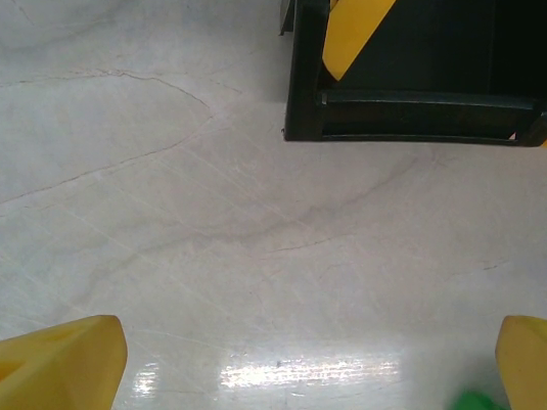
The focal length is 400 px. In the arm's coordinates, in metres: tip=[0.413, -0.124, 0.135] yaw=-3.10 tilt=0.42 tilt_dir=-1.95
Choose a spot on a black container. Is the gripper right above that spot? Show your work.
Black container: at (505, 31)
Spot straight below the gripper: (270, 239)
Gap right in the image ≈ 0.116 m
Gap up in the image ≈ 0.102 m
Image right, in the arm's axes = (cos(yaw), sin(yaw)) = (cos(-3.10), sin(-3.10)) = (-0.999, -0.042)
Image up, in the arm's axes = (-sin(yaw), cos(yaw)) = (0.042, -0.999)
Move = gap right · image right + gap up · image up = 0.116 · (-0.999, -0.042) + 0.102 · (0.042, -0.999) = (-0.112, -0.107) m
Target = tip + move = (0.413, -0.124) + (-0.112, -0.107) = (0.301, -0.231) m
Length of the move = √((-0.112)² + (-0.107)²) = 0.155 m
Lined up (within 0.02 m)? 0.155 ≥ 0.02, so no
